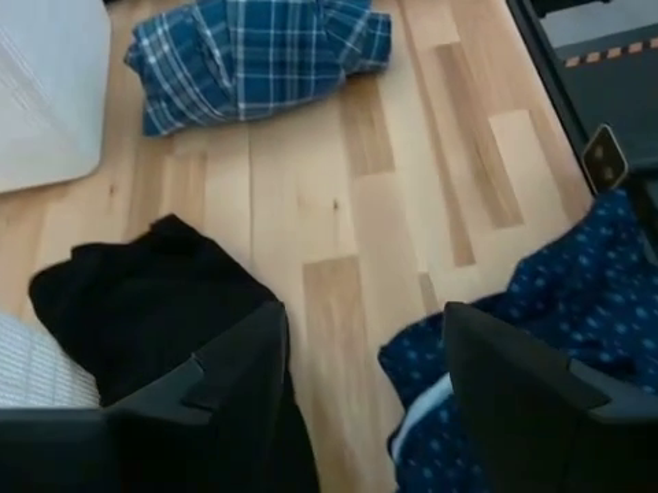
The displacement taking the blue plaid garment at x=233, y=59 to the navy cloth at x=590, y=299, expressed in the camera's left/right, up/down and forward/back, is 0.237 m right, 0.196 m down and 0.120 m back.
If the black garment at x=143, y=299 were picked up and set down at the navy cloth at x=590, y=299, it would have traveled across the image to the right.
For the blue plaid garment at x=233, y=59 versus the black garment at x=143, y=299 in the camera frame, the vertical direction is up.
